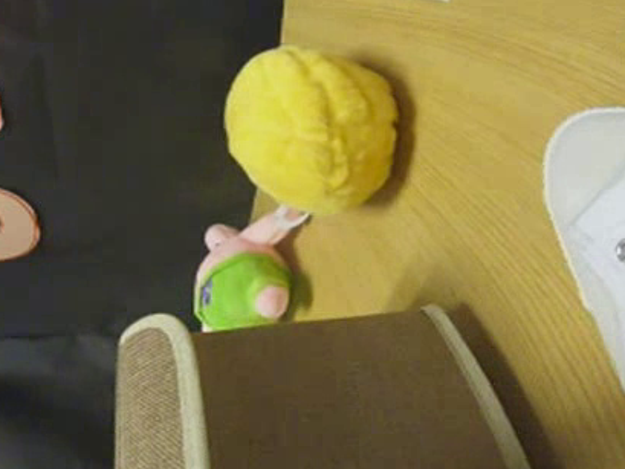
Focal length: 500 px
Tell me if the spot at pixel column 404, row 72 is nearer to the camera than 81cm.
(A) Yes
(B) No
A
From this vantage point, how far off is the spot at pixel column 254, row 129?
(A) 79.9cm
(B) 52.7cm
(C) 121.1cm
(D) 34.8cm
D
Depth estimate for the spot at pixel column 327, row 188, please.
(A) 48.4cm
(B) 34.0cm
B
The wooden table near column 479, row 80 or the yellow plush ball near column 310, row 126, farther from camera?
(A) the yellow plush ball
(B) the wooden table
A
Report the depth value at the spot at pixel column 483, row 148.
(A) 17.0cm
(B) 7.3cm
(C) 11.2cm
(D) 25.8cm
D
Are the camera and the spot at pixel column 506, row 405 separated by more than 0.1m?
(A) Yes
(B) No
A
